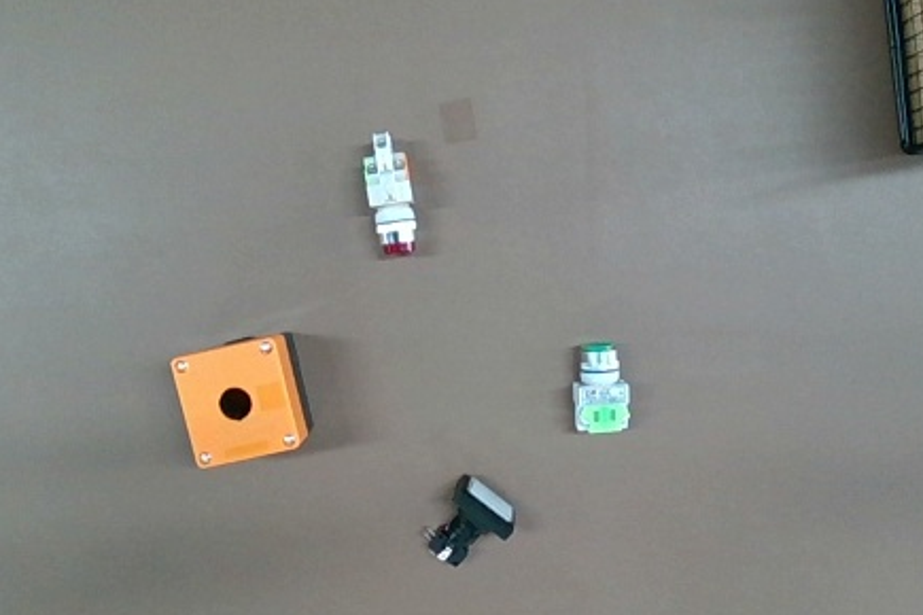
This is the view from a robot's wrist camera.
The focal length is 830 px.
Width of the orange box greater than 2 inches?
=> Yes.
